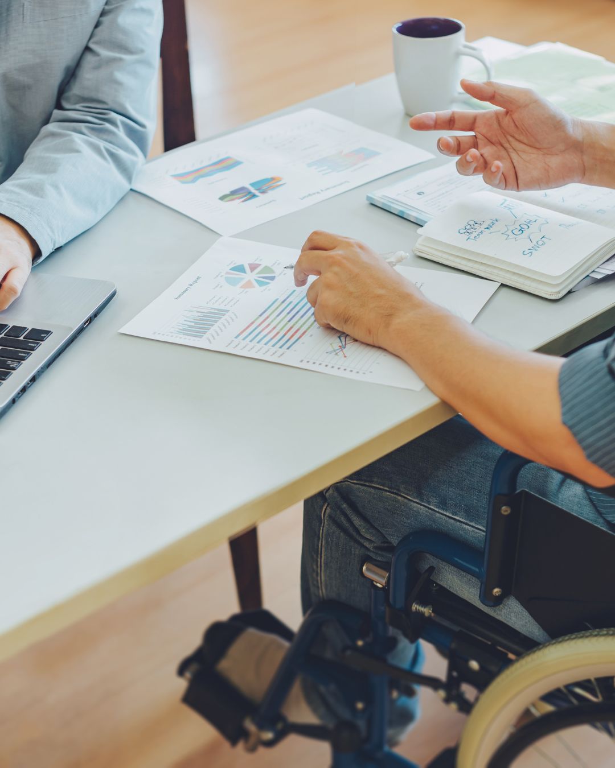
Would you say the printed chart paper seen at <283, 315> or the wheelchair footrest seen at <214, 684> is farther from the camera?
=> the wheelchair footrest
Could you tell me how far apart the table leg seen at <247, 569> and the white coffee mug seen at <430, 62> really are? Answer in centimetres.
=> 66.4cm
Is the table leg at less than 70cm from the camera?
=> no
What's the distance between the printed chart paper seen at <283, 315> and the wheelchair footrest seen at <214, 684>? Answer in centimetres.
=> 52.7cm
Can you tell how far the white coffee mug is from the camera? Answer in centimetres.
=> 142.2cm
